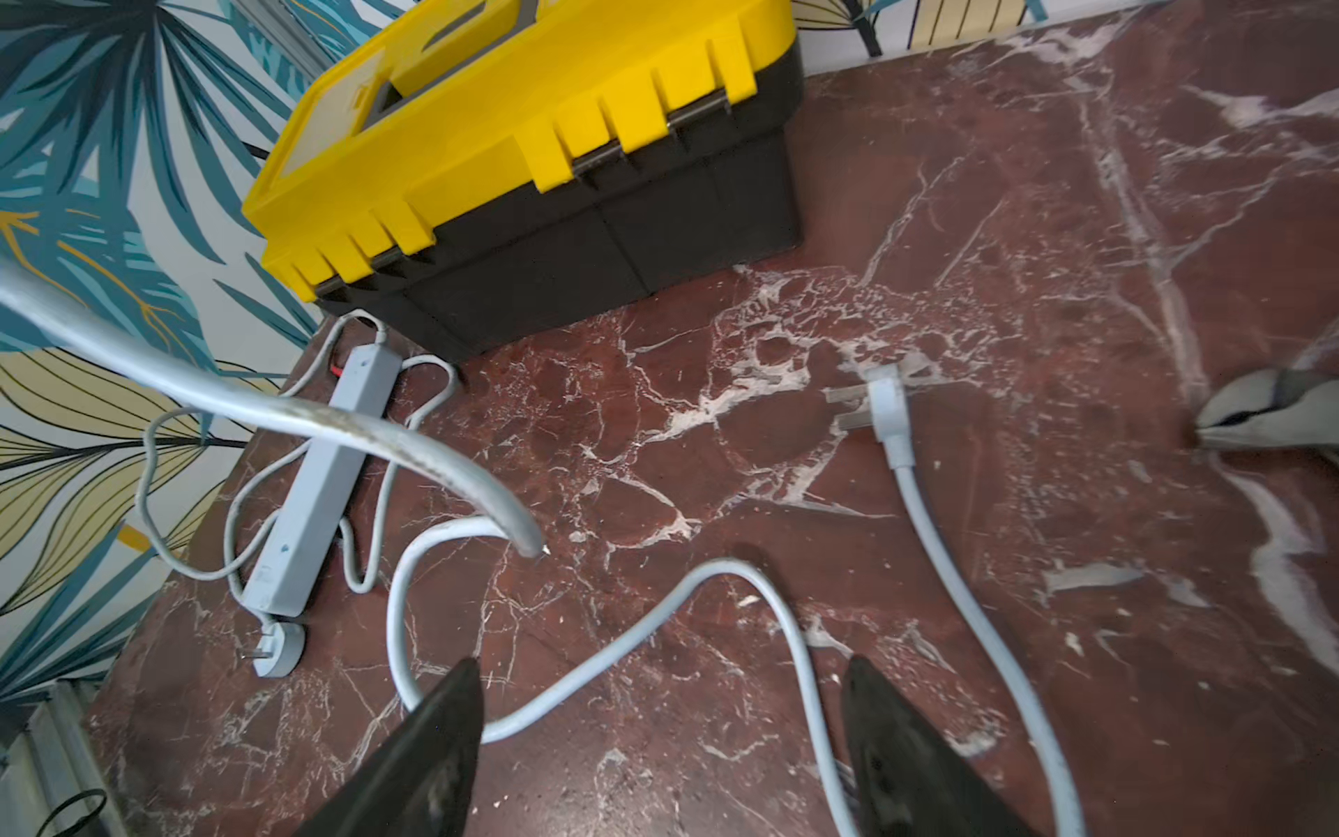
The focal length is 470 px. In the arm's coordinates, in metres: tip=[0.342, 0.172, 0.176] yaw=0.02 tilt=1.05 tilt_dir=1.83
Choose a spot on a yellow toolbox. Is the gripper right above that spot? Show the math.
Yellow toolbox: pixel (527, 164)
Spot straight below the gripper: (792, 698)
Offset right in the image ≈ -0.083 m
Offset up in the image ≈ 0.230 m
Image right, in the arm's axes = (cos(yaw), sin(yaw)) = (cos(0.02), sin(0.02)) = (1.000, 0.020)
Image up, in the arm's axes = (-sin(yaw), cos(yaw)) = (-0.020, 1.000)
Move = offset right × image right + offset up × image up = -0.083 × (1.000, 0.020) + 0.230 × (-0.020, 1.000) = (-0.088, 0.228) m
New position = tip + move = (0.342, 0.172) + (-0.088, 0.228) = (0.254, 0.400) m
Distance to move = √((-0.088)² + 0.228²) = 0.244 m
Lined up (within 0.02 m)? 0.244 ≥ 0.02, so no
